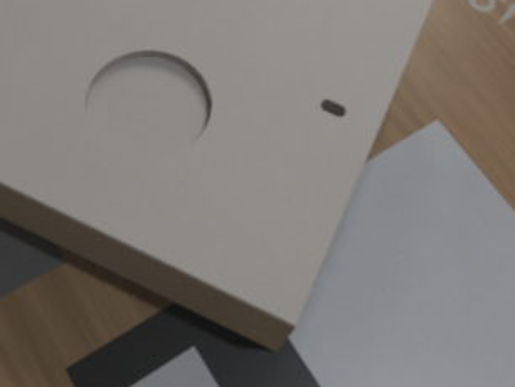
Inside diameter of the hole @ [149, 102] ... 1.7 inches
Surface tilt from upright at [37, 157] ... 90°
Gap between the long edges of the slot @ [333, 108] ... 0.2 inches
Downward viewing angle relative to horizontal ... 66°
